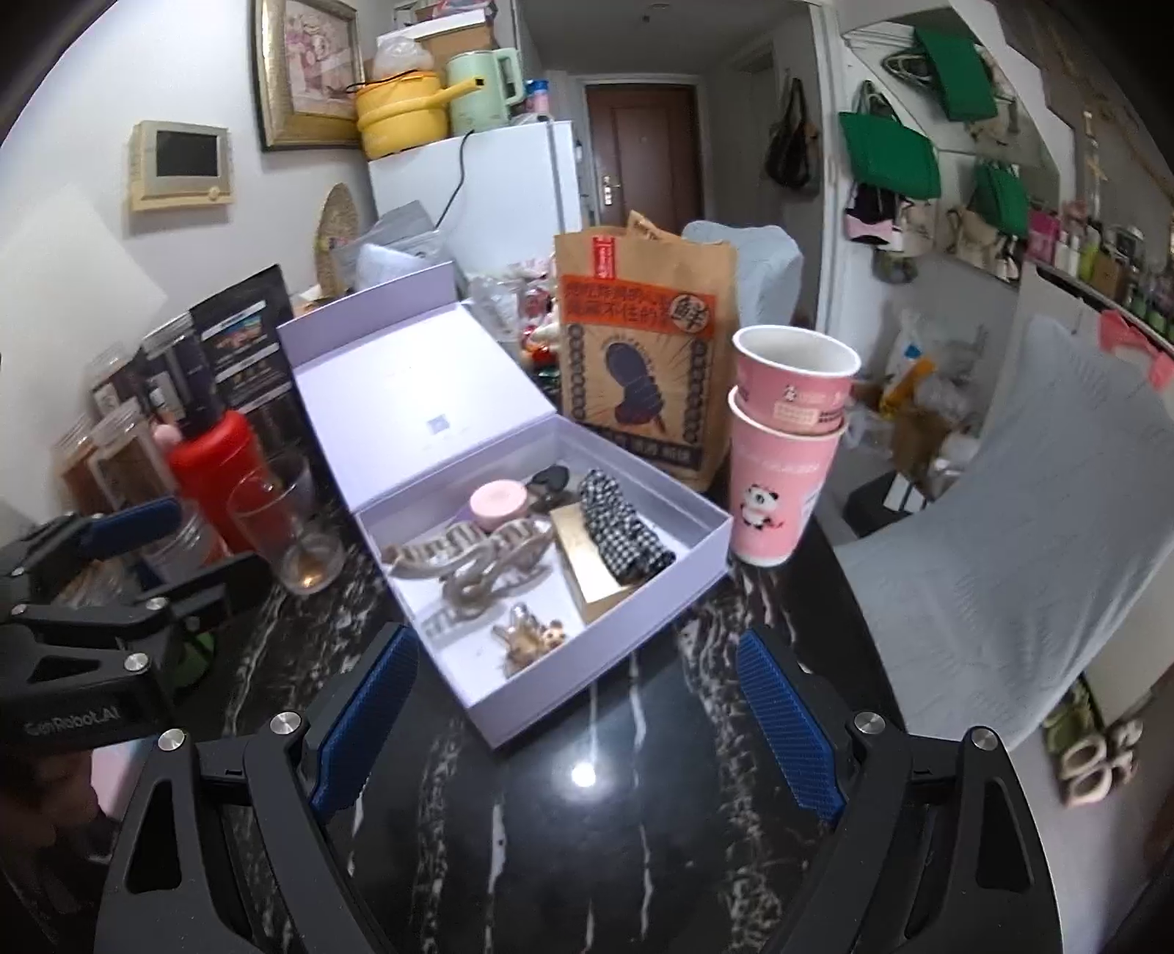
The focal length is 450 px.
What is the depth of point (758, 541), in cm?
32.5
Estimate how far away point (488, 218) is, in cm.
91.6
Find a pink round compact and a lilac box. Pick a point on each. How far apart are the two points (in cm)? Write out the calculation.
Pink round compact: pixel (499, 501), depth ≈ 37.6 cm
Lilac box: pixel (422, 412), depth ≈ 41.6 cm
Difference in the image plane ≈ 12.2 cm
Depth difference = 41.6 - 37.6 = 4.0 cm
Total distance = √(difference in the image plane² + depth difference²) = √(12.2² + 4.0²) = 12.8 cm
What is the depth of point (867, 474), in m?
1.477
